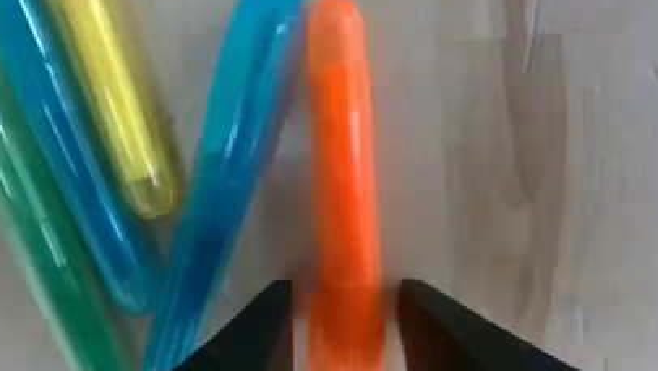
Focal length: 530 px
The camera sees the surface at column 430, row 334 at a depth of 89 mm.
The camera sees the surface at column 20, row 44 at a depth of 91 mm.
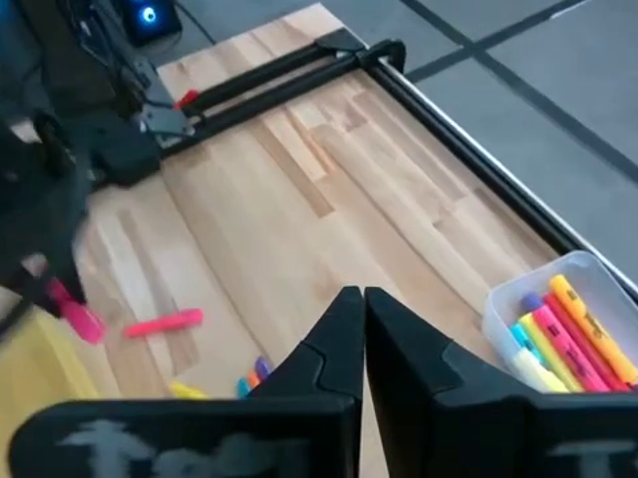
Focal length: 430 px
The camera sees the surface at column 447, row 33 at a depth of 2038 mm.
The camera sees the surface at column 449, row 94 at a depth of 1826 mm.
